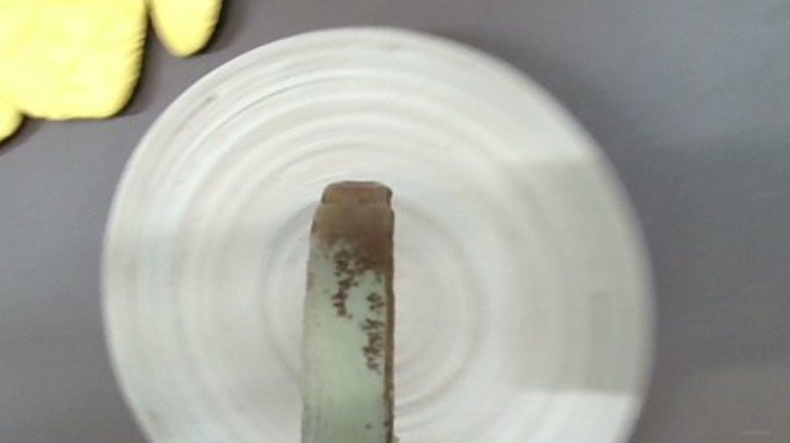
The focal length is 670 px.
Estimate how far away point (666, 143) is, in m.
0.34
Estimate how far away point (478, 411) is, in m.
0.37
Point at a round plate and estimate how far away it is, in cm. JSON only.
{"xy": [523, 290], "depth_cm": 35.4}
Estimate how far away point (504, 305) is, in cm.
36.0
